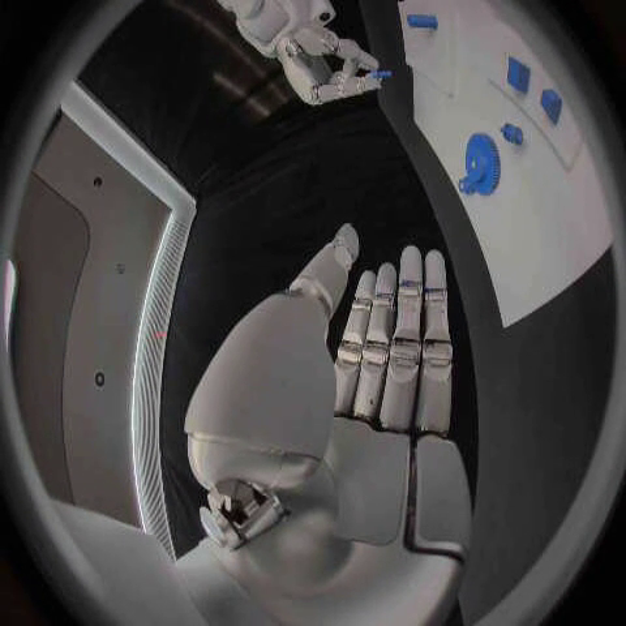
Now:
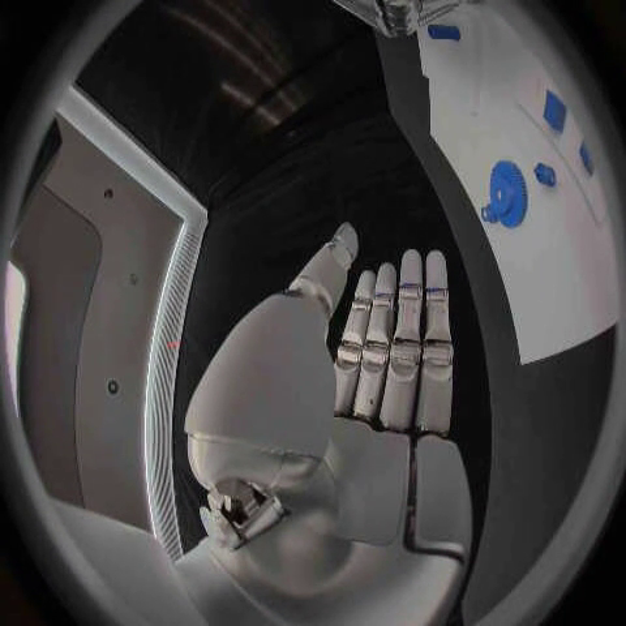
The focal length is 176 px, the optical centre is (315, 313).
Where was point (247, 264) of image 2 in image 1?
[235, 252]
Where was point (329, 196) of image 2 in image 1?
[318, 185]
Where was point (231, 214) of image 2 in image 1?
[220, 203]
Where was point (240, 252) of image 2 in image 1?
[228, 241]
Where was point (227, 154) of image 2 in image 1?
[217, 143]
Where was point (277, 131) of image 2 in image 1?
[266, 122]
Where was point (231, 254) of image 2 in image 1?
[219, 243]
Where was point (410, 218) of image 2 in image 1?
[397, 208]
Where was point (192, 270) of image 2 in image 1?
[180, 259]
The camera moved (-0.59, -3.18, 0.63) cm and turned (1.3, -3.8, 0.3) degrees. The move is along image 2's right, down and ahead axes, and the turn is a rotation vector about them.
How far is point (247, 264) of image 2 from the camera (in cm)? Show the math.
Same point in image 1: (235, 252)
Lens distortion: too large to triangulate
Estimated depth ≈ 105.7 cm
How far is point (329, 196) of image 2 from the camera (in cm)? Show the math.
Same point in image 1: (318, 185)
Lens distortion: too large to triangulate
Estimated depth ≈ 86.9 cm
